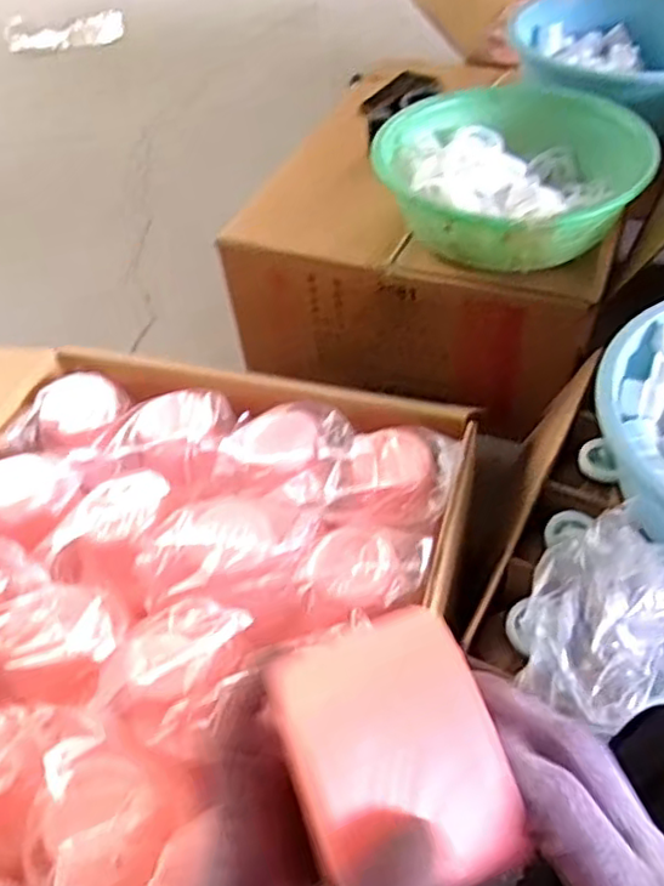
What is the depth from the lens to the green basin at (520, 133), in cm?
103.7
